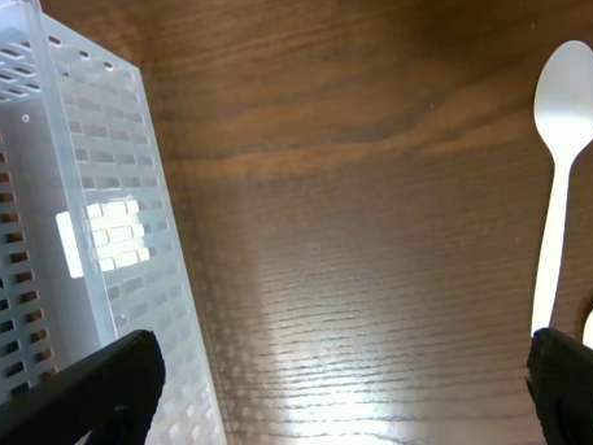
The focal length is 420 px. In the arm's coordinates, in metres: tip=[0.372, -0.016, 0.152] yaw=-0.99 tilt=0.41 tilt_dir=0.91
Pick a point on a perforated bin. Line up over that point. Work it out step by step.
Perforated bin: at (57, 267)
Spot straight below the gripper: (376, 257)
Gap right in the image: about -0.218 m
Gap up in the image: about -0.013 m
Image right, in the arm's axes = (cos(yaw), sin(yaw)) = (cos(-0.99), sin(-0.99)) = (0.549, -0.836)
Image up, in the arm's axes = (-sin(yaw), cos(yaw)) = (0.836, 0.549)
Move = gap right * image right + gap up * image up = -0.218 * (0.549, -0.836) + (-0.013) * (0.836, 0.549) = (-0.131, 0.175) m
Goal = tip + move = (0.372, -0.016) + (-0.131, 0.175) = (0.241, 0.159) m
Length of the move = sqrt((-0.131)^2 + 0.175^2) = 0.219 m
Lined up before moving (within 0.02 m)? 0.219 >= 0.02, so no
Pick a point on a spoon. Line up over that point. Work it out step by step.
Spoon: at (570, 95)
Spot straight below the gripper: (376, 257)
Gap right in the image: about 0.106 m
Gap up in the image: about 0.093 m
Image right, in the arm's axes = (cos(yaw), sin(yaw)) = (cos(-0.99), sin(-0.99)) = (0.549, -0.836)
Image up, in the arm's axes = (-sin(yaw), cos(yaw)) = (0.836, 0.549)
Move = gap right * image right + gap up * image up = 0.106 * (0.549, -0.836) + 0.093 * (0.836, 0.549) = (0.136, -0.038) m
Goal = tip + move = (0.372, -0.016) + (0.136, -0.038) = (0.508, -0.054) m
Length of the move = sqrt(0.136^2 + (-0.038)^2) = 0.141 m
Lined up before moving (within 0.02 m)? 0.141 >= 0.02, so no
